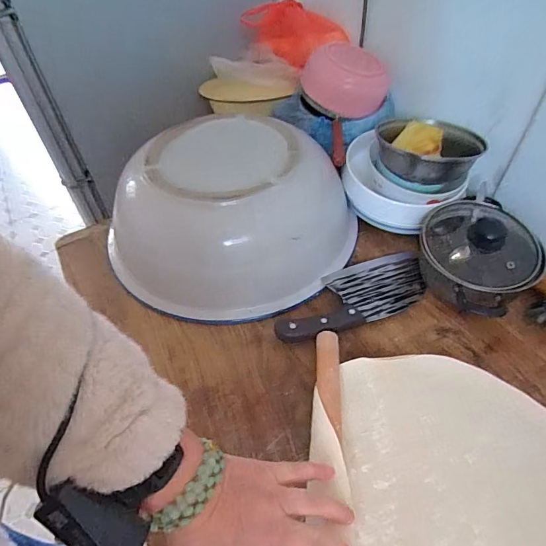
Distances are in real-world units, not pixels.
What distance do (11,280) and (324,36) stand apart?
0.670 m

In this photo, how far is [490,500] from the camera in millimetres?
369

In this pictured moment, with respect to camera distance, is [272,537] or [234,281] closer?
[272,537]

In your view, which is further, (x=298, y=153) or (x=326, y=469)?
(x=298, y=153)

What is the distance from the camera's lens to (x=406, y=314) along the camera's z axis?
1.692 feet

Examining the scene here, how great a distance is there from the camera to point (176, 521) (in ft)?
0.970

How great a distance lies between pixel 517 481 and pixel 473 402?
0.078m

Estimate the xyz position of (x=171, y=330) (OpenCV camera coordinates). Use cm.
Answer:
(-13.5, 7.7, 52.3)

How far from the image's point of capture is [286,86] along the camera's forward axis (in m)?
0.716

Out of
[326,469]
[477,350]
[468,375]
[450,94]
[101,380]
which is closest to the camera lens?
[101,380]

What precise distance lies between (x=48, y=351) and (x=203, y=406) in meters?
0.247

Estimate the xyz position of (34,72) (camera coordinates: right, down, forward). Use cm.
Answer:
(-46.2, -38.8, 76.2)

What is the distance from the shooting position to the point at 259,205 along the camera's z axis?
0.486 meters

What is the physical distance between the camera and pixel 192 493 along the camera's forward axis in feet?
0.981

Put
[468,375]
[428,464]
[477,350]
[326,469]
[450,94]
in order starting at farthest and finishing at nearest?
[450,94] > [477,350] > [468,375] > [428,464] > [326,469]

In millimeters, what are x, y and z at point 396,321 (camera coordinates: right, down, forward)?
(160, 63, 509)

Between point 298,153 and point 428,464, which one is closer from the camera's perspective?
point 428,464

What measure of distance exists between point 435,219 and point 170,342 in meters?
0.400

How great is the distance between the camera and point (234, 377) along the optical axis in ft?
1.552

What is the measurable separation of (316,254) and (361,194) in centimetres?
13.4

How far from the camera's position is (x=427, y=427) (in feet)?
1.364

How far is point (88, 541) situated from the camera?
9.86 inches

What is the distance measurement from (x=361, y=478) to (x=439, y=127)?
0.472 metres
